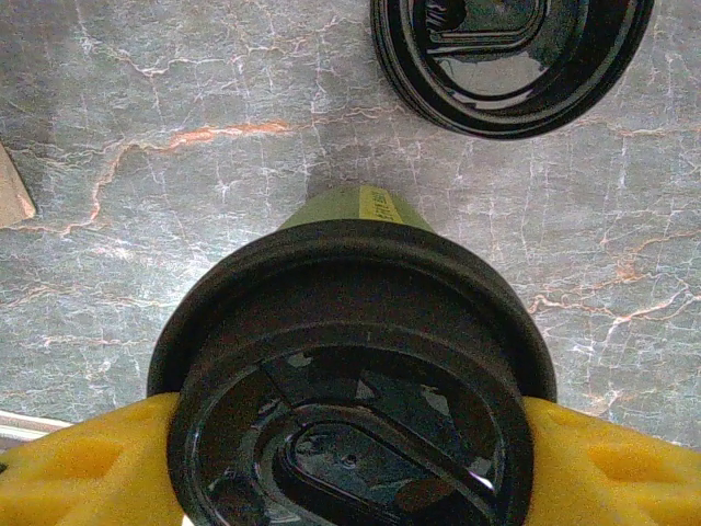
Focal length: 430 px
Q: the point at (211, 503) vs the point at (60, 166), which is further away
Answer in a sentence.
A: Ranking the point at (211, 503) and the point at (60, 166) by depth, the farther comes out as the point at (60, 166).
Q: Guess how far the takeout coffee at (356, 374) is from the lens. I need it in m. Answer in a sentence.
A: From the viewpoint of this photo, the takeout coffee at (356, 374) is 0.078m away.
Q: Along the viewing direction, how far away is the point at (113, 356) in m? Answer in a sentence.
A: Along the camera's viewing axis, the point at (113, 356) is 0.230m out.
Q: What is the true 3D distance from the takeout coffee at (356, 374) to the point at (236, 107) in m? Answer in a sentence.
A: The takeout coffee at (356, 374) and the point at (236, 107) sit about 0.151m from each other.
Q: What's the distance to the point at (536, 218) from the camera position in m? Answer in a sentence.
A: The z-distance from the camera to the point at (536, 218) is 0.209m.
Q: Which object, the point at (236, 107) or the point at (294, 235), has more distance to the camera? Answer in a sentence.
A: Between the point at (236, 107) and the point at (294, 235), the greater distance from the camera belongs to the point at (236, 107).
Q: Depth of the point at (135, 197) from the viewer in m? Answer in a sentence.
A: Relative to the camera, the point at (135, 197) sits at a depth of 0.201m.
